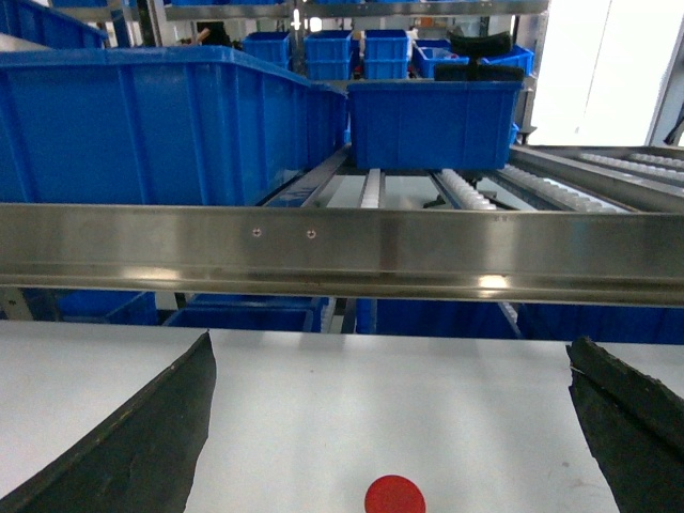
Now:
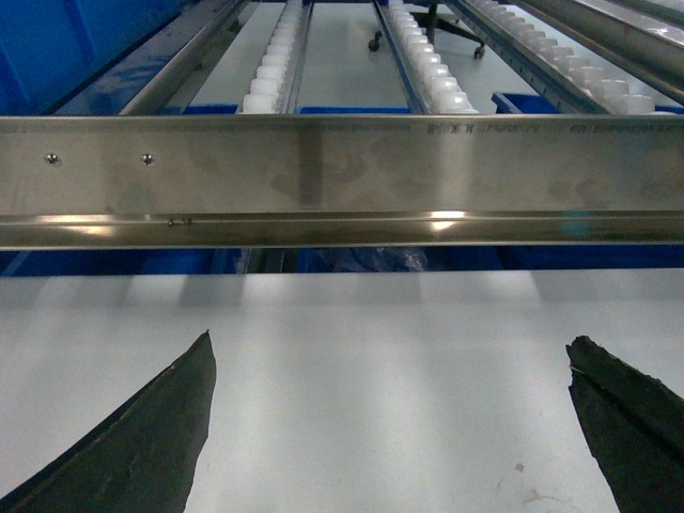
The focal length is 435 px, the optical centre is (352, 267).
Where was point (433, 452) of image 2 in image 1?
[494, 450]
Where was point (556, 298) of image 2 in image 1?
hidden
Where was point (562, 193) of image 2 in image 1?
[573, 262]
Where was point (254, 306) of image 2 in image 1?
[353, 352]
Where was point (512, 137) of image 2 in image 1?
[533, 223]
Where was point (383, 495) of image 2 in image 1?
[457, 474]
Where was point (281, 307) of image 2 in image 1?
[373, 354]
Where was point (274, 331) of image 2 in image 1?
[368, 369]
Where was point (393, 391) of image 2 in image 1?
[461, 410]
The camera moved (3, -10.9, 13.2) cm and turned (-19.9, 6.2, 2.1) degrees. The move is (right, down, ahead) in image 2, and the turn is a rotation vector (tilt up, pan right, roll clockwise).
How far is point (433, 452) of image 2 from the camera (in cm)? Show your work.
In image 1: (494, 450)
Lens distortion: small
Corrected for the turn = (494, 450) rotated by (19.9, -6.2, -2.1) degrees = (438, 283)
Disparity in y = 283 - 452 = -169 px
Pixels from centre = 283 - 267 = 16 px
Depth = (focal length × move down - pixels from centre × move ahead) / disparity = (435 × (-10.9) - 16 × 13.2) / (-169) = (-4741.5 - 211.2) / (-169) = -4952.7 / (-169) = 29.3 cm
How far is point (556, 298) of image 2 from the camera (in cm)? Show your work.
In image 1: hidden, so can't triangulate
Estimated depth ≈ 38.4 cm
